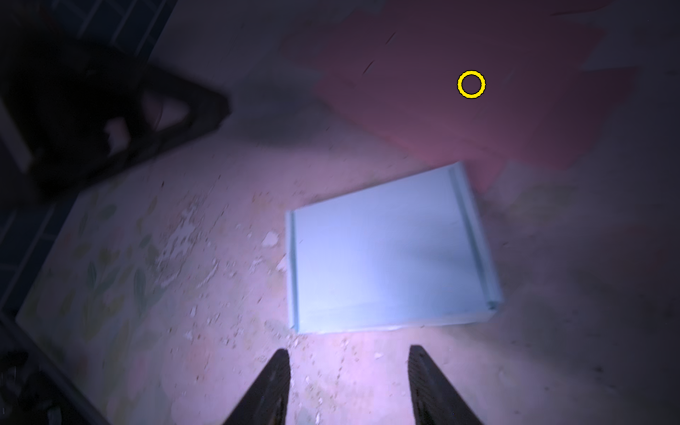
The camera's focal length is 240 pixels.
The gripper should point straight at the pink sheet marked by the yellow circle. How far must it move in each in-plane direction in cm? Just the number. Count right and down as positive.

[13.2, -9.6]

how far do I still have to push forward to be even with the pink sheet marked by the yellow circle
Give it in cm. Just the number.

21.6

